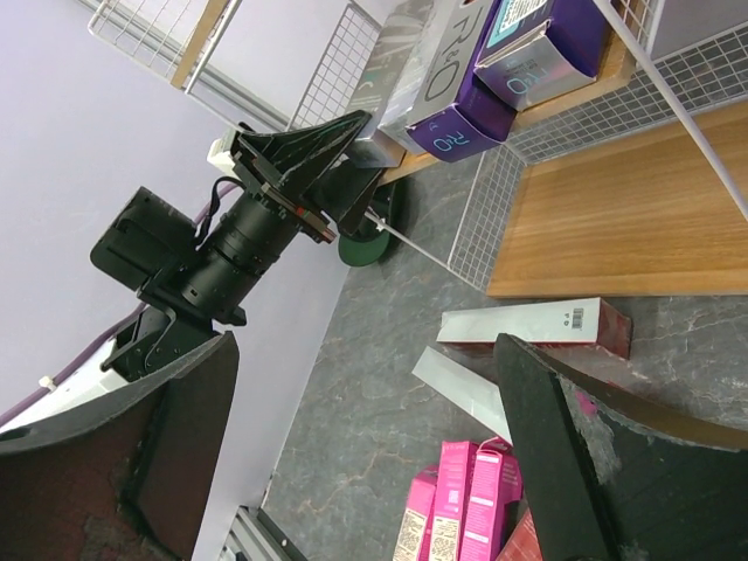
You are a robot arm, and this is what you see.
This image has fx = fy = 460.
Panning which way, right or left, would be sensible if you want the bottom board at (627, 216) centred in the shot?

right

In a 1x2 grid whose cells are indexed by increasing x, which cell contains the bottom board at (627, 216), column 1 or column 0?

column 1

